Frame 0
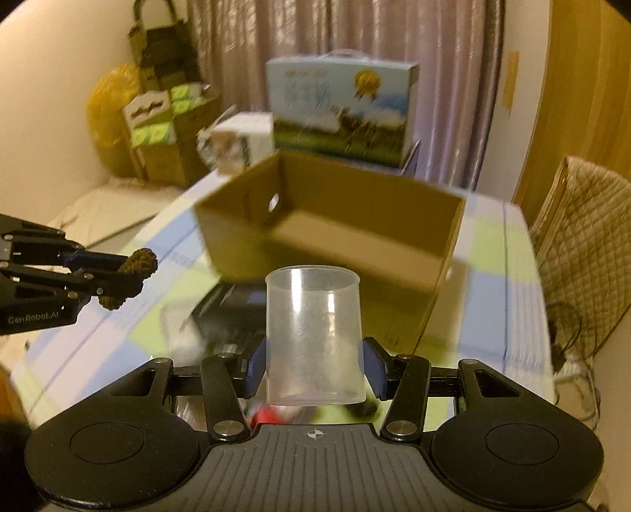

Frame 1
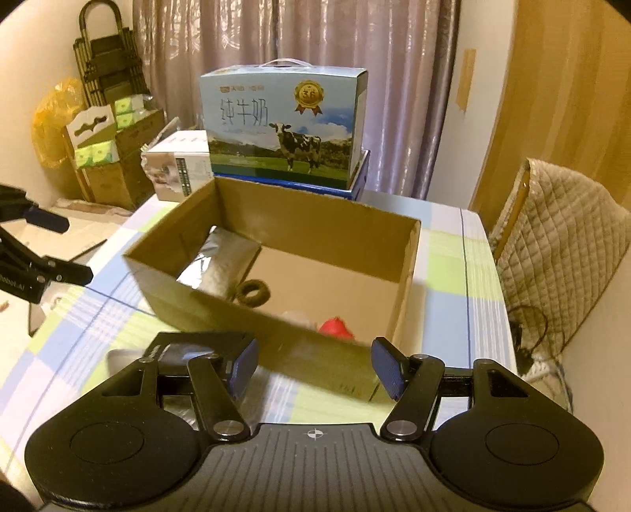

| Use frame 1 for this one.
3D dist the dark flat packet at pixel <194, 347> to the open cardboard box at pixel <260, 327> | 8.4 cm |
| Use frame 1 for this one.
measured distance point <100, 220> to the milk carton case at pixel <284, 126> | 110.5 cm |
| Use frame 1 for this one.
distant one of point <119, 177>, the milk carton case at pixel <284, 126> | Point <119, 177> |
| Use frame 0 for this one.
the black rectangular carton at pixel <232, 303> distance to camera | 32.7 cm |
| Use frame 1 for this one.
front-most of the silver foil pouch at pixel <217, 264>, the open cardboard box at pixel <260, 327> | The open cardboard box |
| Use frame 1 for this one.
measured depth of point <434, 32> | 86.8 cm |
